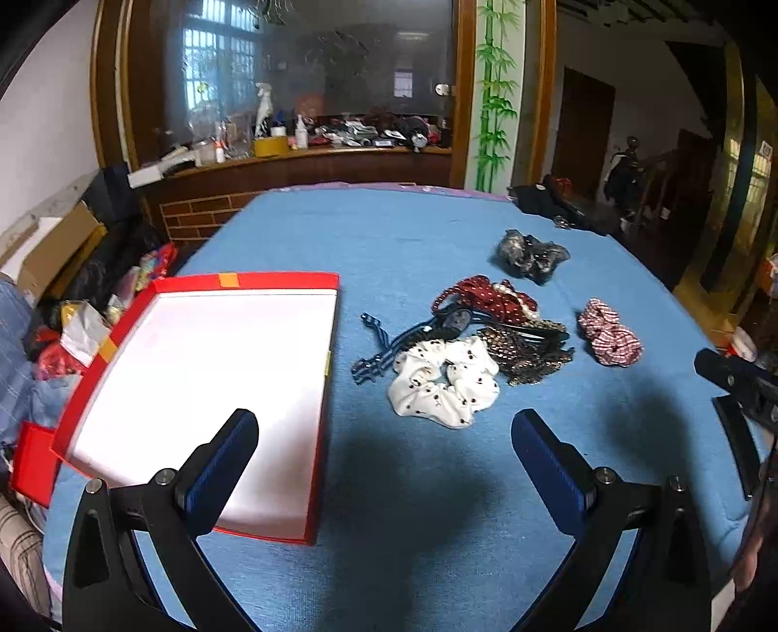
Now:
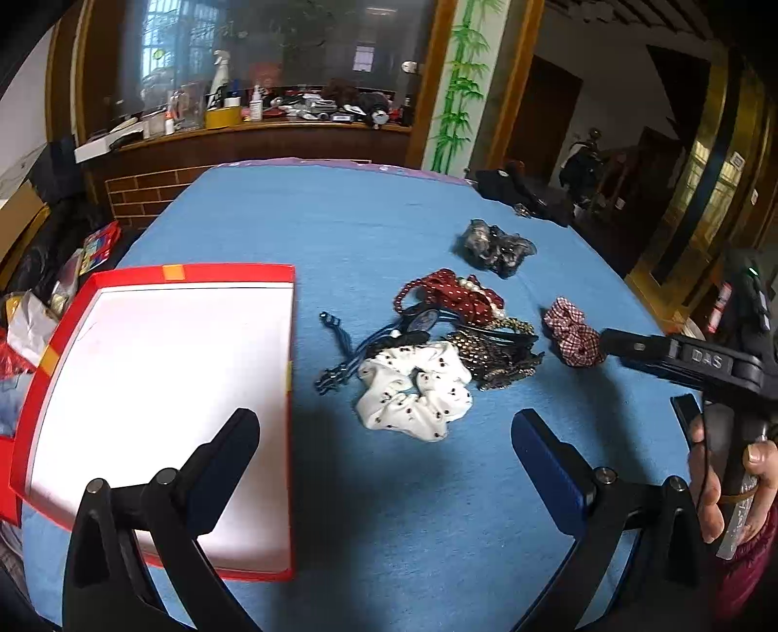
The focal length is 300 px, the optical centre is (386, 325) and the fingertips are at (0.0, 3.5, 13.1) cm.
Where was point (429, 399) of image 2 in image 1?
[457, 388]
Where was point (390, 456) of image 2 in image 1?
[417, 441]
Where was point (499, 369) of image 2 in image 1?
[526, 362]
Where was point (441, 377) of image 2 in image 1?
[469, 367]
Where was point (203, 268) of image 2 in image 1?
[255, 276]
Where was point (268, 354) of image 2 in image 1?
[310, 349]
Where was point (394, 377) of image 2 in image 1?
[422, 365]
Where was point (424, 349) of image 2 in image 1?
[454, 343]
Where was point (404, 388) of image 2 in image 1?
[433, 378]
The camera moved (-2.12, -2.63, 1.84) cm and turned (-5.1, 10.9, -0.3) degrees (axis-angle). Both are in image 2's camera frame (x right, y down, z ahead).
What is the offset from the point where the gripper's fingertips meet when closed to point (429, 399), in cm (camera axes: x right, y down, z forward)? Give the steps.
Match in image 1: (457, 388)
Lens distortion: small
Corrected for the turn = (457, 388) rotated by (5.1, -10.9, 0.3) degrees = (398, 359)
Disparity in y = 359 − 399 = -40 px
Pixels from centre = 359 − 325 = 34 px
Depth = (focal length × move down − pixels from centre × move ahead) / disparity = (300 × (-2.63) − 34 × 1.84) / (-40) = (-789 − 62.56) / (-40) = -851.56 / (-40) = 21.3 cm
Right of the camera ≈ 3.2 cm
Down from the camera ≈ 5.4 cm
Offset = (right, down, depth) − fingertips = (3.2, 5.4, 21.3) − (0.0, 3.5, 13.1) = (3.2, 1.9, 8.2) cm
Between the fingers? no
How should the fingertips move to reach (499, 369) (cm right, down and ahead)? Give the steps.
Match in image 1: (526, 362)
Lens distortion: too large to triangulate
Depth ≈ 23.0 cm
Right of the camera ≈ 9.2 cm
Down from the camera ≈ 3.6 cm
Offset = (right, down, depth) − fingertips = (9.2, 3.6, 23.0) − (0.0, 3.5, 13.1) = (9.2, 0.1, 9.9) cm
Between the fingers? no
